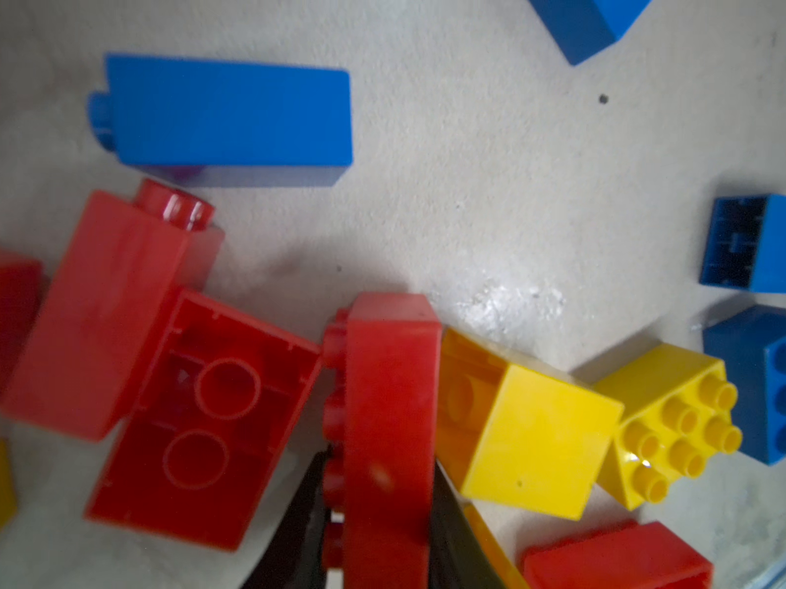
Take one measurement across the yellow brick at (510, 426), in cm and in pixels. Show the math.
Physical span ≈ 3.1 cm
Endpoints: (481, 499), (534, 370)
Span in pixels = √((534 − 481)² + (499 − 370)²) = 139 px
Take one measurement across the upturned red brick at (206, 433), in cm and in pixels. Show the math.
Physical span ≈ 4.8 cm
Endpoints: (162, 535), (256, 319)
Span in pixels = √((256 − 162)² + (535 − 319)²) = 236 px
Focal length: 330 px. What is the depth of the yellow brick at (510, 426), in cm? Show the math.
Distance = focal length × physical span ÷ span in pixels = 330 × 3.1 ÷ 139 = 7.4 cm
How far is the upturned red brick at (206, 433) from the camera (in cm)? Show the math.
Distance = focal length × physical span ÷ span in pixels = 330 × 4.8 ÷ 236 = 6.7 cm
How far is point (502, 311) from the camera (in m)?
0.109
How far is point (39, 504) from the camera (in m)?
0.086
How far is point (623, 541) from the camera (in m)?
0.126
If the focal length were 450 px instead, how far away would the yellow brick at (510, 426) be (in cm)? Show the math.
Distance = focal length × physical span ÷ span in pixels = 450 × 3.1 ÷ 139 = 10.0 cm
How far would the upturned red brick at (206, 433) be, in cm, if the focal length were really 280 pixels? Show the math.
Distance = focal length × physical span ÷ span in pixels = 280 × 4.8 ÷ 236 = 5.7 cm
